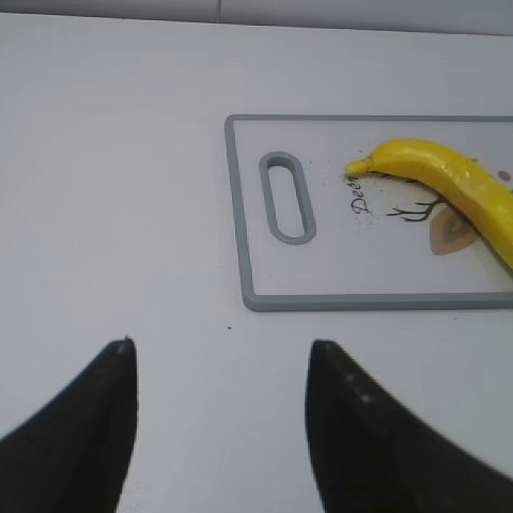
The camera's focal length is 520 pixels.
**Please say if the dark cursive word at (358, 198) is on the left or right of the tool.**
Right

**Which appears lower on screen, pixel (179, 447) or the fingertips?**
Pixel (179, 447)

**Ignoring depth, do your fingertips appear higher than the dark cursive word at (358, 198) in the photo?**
No

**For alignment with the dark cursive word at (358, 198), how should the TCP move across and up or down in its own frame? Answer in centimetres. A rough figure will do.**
Right 13 centimetres / down 5 centimetres

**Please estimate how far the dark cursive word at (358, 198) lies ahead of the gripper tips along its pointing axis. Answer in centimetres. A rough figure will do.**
About 35 centimetres

